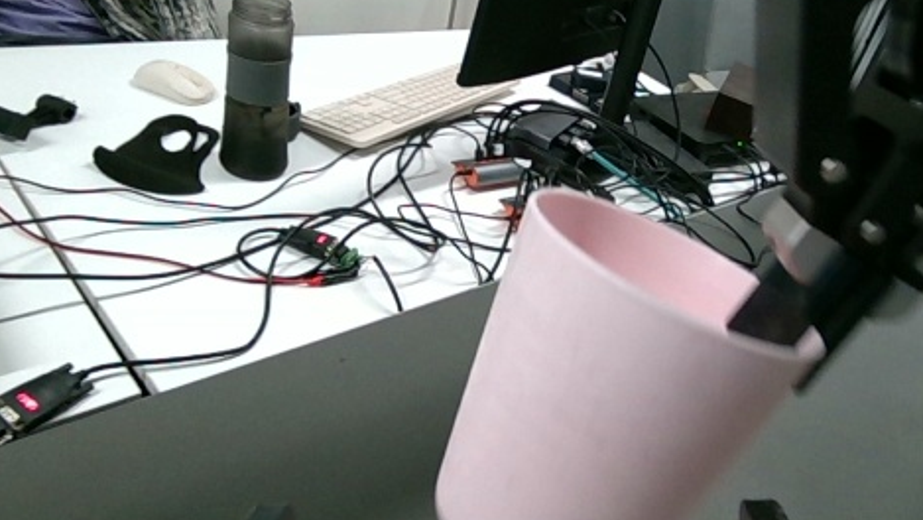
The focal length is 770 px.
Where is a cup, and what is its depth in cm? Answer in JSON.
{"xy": [613, 396], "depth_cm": 21.4}
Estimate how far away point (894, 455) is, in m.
0.817
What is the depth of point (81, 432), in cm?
57.6
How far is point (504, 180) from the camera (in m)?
1.052
